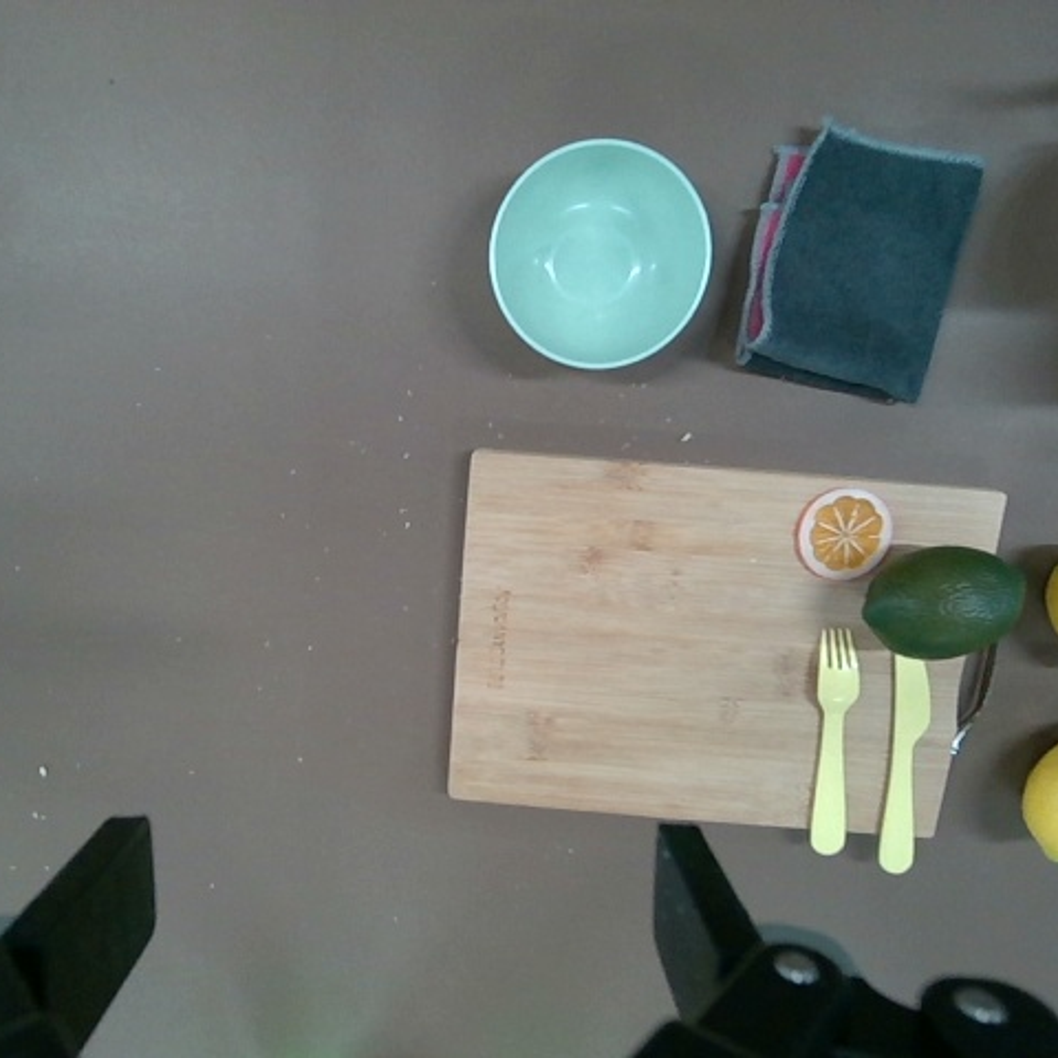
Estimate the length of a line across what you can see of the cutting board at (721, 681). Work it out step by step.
Physical size ≈ 23.7 cm
Opposite edges: (711, 820), (738, 471)
Size in pixels = √((738 − 711)² + (820 − 471)²) = 350 px
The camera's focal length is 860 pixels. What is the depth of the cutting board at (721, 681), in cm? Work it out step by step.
Depth = focal length × physical size ÷ size in pixels = 860 × 23.7 ÷ 350 = 58.2 cm
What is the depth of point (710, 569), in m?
0.534
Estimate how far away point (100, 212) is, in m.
0.521
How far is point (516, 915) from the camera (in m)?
0.611
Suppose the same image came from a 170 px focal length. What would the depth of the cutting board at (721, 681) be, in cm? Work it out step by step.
Depth = focal length × physical size ÷ size in pixels = 170 × 23.7 ÷ 350 = 11.5 cm
